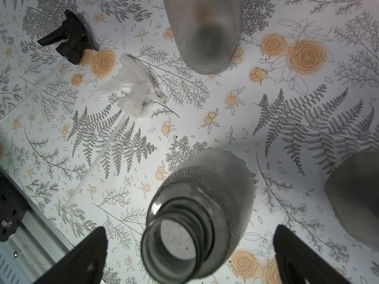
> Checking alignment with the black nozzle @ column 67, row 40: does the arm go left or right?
To grasp the black nozzle @ column 67, row 40, the jaws have to slide left.
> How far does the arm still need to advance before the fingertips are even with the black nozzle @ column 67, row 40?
In the pointing direction, the distance still to close between the jaws and the black nozzle @ column 67, row 40 is 27.5cm.
